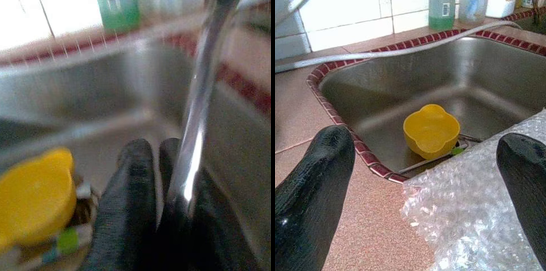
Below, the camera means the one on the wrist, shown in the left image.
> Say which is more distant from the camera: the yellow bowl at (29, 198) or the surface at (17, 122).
The surface at (17, 122), by depth.
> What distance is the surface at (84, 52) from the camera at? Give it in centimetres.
It's roughly 29.7 centimetres from the lens.
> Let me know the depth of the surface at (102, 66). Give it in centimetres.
31.1 centimetres from the camera.
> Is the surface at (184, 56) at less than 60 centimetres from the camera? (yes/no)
Yes
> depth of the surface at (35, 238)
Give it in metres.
Roughly 0.239 metres.
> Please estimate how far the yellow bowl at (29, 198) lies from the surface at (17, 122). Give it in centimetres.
About 13.0 centimetres, straight-line.
